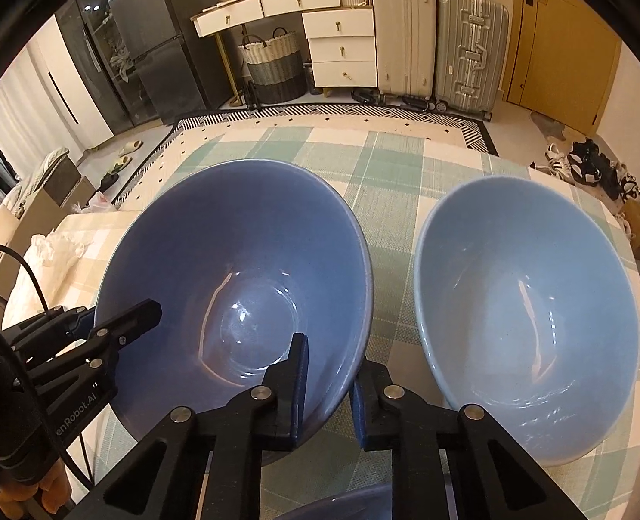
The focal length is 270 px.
Looking through the camera, the spot at (289, 64) is about 51.3 inches away.
The distance of the spot at (289, 64) from the spot at (149, 321) is about 67.5 inches.
Taking the spot at (359, 379) as the reference, the spot at (149, 321) is farther away by 2.3 inches.
Taking depth into account, the spot at (403, 69) and the spot at (325, 349) are 60.7 inches apart.
The distance from the camera to the spot at (325, 349) is 5.4 inches.
Relative to the camera, the spot at (147, 155) sits at a depth of 57.8 inches.
From the lens, the spot at (403, 69) is about 44.0 inches away.
The distance between the lens and the spot at (376, 403) is 2.8 inches.
